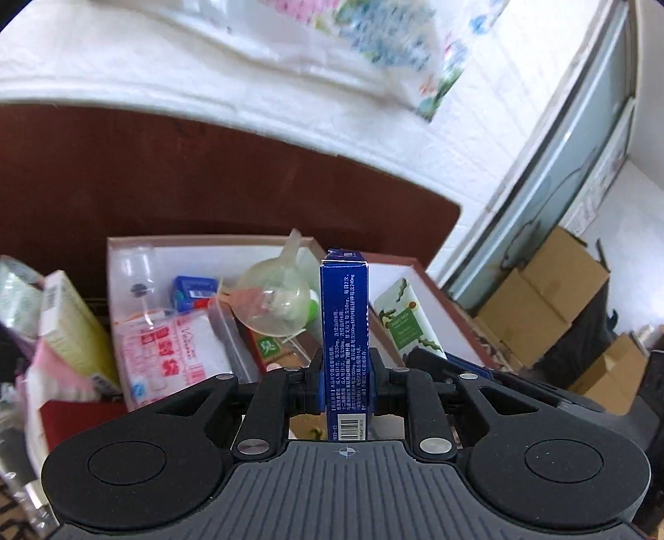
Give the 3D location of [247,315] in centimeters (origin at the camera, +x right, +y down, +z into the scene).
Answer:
(-9.8, 3.4, 30.4)

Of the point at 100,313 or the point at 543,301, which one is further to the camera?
the point at 543,301

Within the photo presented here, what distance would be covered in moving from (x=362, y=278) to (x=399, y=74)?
303mm

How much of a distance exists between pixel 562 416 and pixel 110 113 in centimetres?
34.1

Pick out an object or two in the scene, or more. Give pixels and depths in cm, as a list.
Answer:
- open cardboard box [124, 245]: 24.2 cm
- tube [408, 320]: 22.1 cm
- tall blue box [344, 332]: 11.1 cm

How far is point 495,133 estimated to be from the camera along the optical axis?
0.563 metres

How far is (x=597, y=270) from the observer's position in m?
0.933

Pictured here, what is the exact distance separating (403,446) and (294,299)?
26.6cm

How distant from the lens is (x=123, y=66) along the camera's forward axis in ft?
0.565

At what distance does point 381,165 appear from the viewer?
45.7 cm

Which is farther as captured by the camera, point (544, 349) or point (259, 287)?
point (544, 349)

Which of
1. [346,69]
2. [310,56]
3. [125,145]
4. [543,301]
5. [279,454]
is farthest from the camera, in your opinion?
[543,301]

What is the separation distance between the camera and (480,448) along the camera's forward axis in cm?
5.7

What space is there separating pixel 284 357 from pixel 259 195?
0.603ft

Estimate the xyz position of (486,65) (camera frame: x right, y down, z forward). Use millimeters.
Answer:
(253, -381, 406)

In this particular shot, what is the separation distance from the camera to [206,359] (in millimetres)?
257

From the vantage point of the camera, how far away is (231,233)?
35.3 centimetres

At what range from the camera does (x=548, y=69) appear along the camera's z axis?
48.9 centimetres
